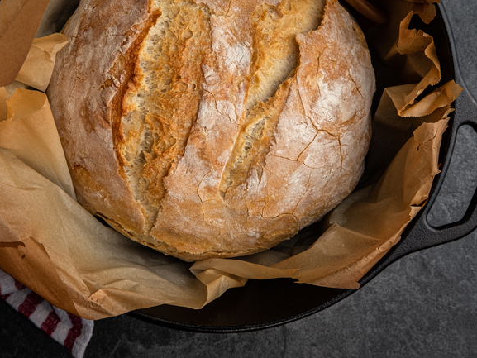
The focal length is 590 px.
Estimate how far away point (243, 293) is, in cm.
43.2
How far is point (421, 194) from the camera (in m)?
0.377
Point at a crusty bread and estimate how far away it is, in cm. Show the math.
Location: (212, 102)
Endpoints: (55, 69), (368, 134)
Span in pixels = √((368 − 55)² + (134 − 69)²) = 320 px
Physical span ≈ 20.8 cm
Distance from the camera = focal length × physical span ÷ span in pixels = 590 × 20.8 ÷ 320 = 38.4 cm
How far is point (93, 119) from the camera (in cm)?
38.7
